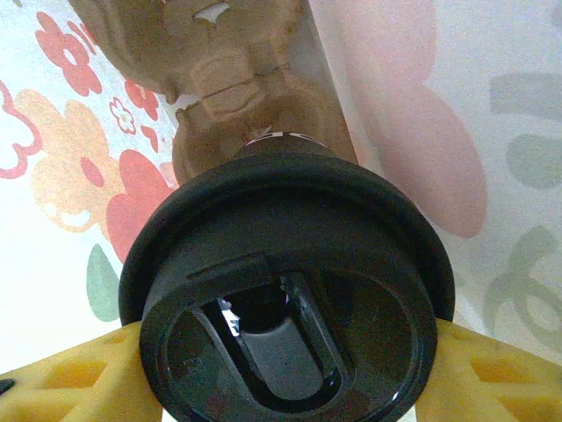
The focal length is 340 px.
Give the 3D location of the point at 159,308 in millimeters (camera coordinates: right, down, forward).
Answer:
(-25, 20, 69)

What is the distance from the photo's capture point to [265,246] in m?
0.067

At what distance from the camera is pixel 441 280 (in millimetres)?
87

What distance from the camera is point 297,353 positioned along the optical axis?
0.077m

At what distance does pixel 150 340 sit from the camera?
7.3 centimetres

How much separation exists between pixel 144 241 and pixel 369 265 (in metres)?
0.053

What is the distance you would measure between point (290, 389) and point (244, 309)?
0.025 meters

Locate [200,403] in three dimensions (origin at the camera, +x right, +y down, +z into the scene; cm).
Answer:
(-2.0, 4.7, 8.4)

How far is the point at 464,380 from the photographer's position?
6.5cm

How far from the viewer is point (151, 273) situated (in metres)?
0.088

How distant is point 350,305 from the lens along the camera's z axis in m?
0.075

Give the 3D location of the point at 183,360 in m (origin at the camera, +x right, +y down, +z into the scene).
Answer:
(-0.022, 0.034, 0.078)

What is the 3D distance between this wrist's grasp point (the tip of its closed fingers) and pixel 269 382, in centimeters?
1.4

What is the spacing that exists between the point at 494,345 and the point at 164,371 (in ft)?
0.243

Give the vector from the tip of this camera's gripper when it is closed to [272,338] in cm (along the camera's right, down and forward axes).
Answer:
(-0.3, -0.7, -1.8)

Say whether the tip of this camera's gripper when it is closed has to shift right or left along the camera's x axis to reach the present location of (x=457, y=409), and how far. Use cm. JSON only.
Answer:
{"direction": "right", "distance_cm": 3.4}

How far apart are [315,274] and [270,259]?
0.011 meters

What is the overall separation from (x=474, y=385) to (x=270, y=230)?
0.157ft

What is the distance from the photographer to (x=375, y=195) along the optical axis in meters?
0.078

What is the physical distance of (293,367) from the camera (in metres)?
0.079
